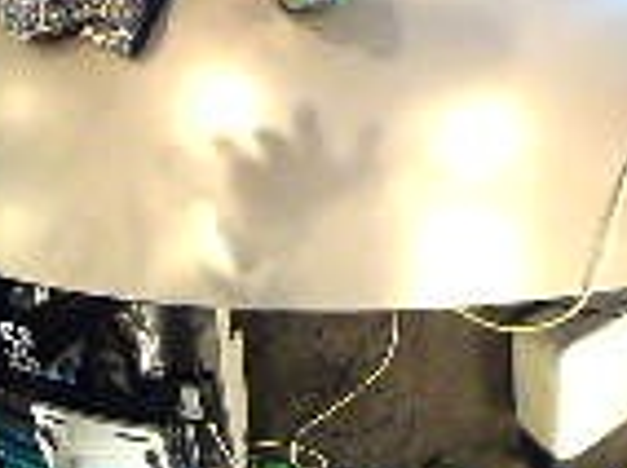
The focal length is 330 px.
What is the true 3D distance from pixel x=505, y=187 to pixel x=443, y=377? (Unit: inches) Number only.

38.0

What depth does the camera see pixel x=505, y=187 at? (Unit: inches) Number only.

11.1

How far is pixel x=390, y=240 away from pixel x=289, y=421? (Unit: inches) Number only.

38.5

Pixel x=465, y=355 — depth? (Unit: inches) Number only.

40.7

